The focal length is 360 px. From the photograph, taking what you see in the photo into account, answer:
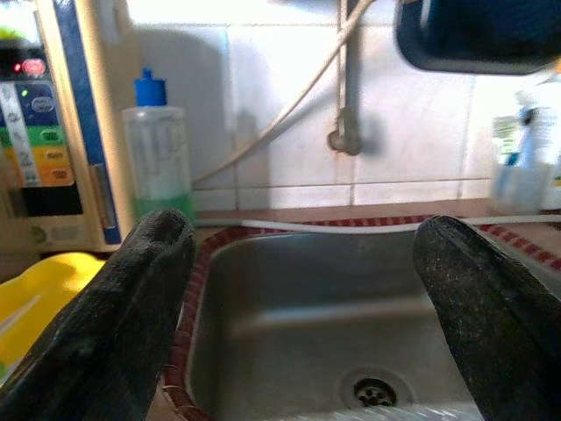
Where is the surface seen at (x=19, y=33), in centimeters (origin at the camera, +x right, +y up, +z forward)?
(-23.1, 15.6, 30.8)

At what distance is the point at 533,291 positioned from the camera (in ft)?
0.213

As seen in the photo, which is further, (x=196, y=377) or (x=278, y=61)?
(x=278, y=61)

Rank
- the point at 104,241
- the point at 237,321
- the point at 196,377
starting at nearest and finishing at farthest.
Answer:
the point at 196,377 → the point at 104,241 → the point at 237,321

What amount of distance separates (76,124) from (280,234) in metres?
0.278

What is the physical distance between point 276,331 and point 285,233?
0.143m

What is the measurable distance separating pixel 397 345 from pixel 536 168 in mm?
313

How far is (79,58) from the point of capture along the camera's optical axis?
1.040 ft

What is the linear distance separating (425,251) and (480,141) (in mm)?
579

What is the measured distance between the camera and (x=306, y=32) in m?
0.500

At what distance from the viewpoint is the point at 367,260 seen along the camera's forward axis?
0.520 meters

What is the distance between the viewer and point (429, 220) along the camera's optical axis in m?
0.096

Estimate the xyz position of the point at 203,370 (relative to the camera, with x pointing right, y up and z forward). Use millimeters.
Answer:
(-69, -140, 309)

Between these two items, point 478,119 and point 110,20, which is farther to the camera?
point 478,119

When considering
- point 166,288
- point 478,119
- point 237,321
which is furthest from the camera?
point 478,119

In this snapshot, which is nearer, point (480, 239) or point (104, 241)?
point (480, 239)

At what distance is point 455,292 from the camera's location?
0.082 m

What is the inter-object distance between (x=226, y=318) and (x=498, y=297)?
427 mm

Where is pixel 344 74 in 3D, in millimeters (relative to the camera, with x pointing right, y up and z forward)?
(87, 195, 500)

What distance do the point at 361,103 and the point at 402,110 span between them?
0.069 meters

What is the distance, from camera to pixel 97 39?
31.6 cm

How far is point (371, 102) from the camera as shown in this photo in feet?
1.770

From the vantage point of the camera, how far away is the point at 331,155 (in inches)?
21.98
